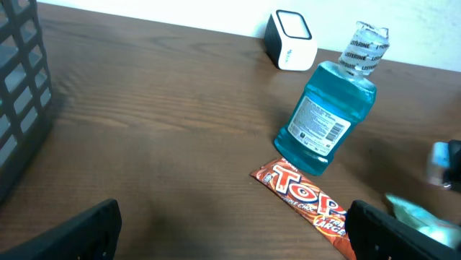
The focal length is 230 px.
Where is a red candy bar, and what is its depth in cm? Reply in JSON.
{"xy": [277, 175], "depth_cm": 27.2}
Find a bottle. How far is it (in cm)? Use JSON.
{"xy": [336, 100], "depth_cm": 24.1}
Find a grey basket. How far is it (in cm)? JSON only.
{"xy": [24, 72], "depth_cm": 19.3}
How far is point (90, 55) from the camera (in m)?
0.387
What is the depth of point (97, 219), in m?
0.082
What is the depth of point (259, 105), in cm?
39.1
